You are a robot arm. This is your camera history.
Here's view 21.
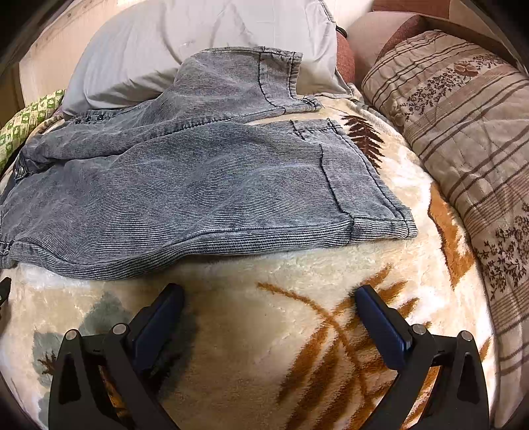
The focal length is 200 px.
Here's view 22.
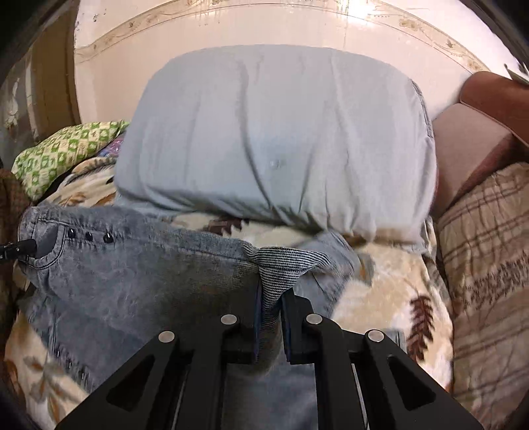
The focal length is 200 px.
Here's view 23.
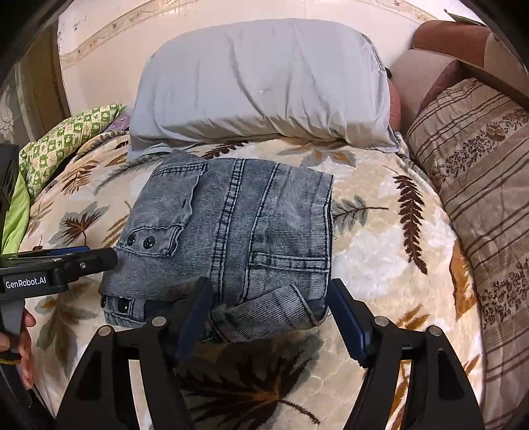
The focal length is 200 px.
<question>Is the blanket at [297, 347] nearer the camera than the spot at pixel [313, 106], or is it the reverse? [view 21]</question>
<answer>blanket at [297, 347]</answer>
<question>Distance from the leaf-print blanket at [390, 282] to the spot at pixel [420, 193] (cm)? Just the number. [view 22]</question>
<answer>15.4</answer>
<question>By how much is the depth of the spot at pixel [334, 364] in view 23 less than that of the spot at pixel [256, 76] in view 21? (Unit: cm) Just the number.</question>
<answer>11.3</answer>
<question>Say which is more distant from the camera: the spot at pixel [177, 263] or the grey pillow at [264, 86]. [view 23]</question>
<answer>grey pillow at [264, 86]</answer>
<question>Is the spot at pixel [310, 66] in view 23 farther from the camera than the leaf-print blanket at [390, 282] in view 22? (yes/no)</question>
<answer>Yes.</answer>
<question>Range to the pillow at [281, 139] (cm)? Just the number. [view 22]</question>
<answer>27.6</answer>
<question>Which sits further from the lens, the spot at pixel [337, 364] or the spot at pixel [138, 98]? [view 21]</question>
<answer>spot at pixel [138, 98]</answer>
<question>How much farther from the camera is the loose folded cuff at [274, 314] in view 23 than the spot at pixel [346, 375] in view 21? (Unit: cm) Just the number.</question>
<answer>5.3</answer>
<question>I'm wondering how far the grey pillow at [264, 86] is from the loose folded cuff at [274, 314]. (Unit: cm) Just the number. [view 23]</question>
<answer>39.0</answer>
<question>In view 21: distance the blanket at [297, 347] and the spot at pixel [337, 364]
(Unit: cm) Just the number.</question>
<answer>2.3</answer>
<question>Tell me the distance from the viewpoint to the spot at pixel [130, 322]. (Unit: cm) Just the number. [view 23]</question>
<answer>13.4</answer>
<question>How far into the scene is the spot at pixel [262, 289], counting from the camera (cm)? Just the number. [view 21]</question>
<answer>10.5</answer>
